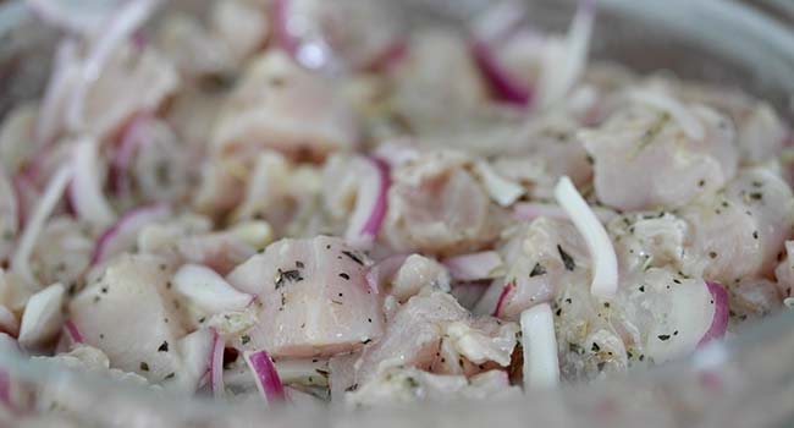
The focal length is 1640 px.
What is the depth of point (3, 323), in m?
0.340
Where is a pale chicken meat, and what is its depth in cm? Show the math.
Location: (310, 298)
Edge pixels: (230, 273), (382, 321)
Span in the image = sqrt((382 - 230)^2 + (321 - 273)^2) = 159 px
Physical span ≈ 3.2 cm
Depth = focal length * physical span / span in the image = 1640 * 3.2 / 159 = 33.0 cm
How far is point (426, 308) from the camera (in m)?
0.324
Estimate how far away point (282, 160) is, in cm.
39.5
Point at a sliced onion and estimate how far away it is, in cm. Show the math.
Location: (590, 239)
Edge pixels: (563, 176), (613, 295)
Span in the image = sqrt((613 - 563)^2 + (295 - 176)^2) = 129 px
Physical span ≈ 2.6 cm
Depth = focal length * physical span / span in the image = 1640 * 2.6 / 129 = 33.1 cm
